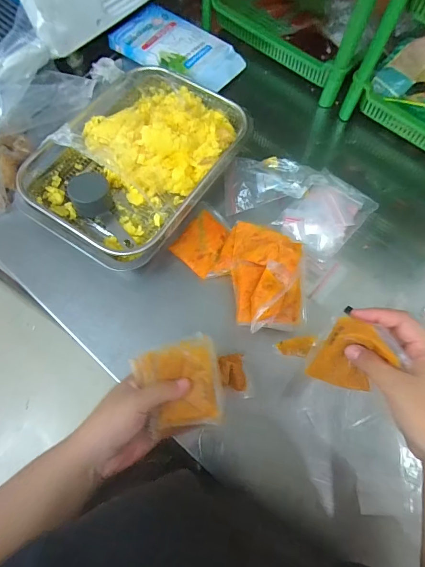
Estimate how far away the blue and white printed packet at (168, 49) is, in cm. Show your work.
Opposite edges: (125, 23), (232, 80)
True span ≈ 21.0 cm
Apparent span = √((232 − 125)² + (80 − 23)²) = 121 px
Focal length ≈ 360 px
Depth = focal length × true span / apparent span = 360 × 21.0 / 121 = 62.5 cm
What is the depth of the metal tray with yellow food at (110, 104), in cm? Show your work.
Opposite edges: (192, 81), (66, 243)
True span ≈ 28.7 cm
Apparent span = √((192 − 66)² + (243 − 81)²) = 205 px
Depth = focal length × true span / apparent span = 360 × 28.7 / 205 = 50.4 cm
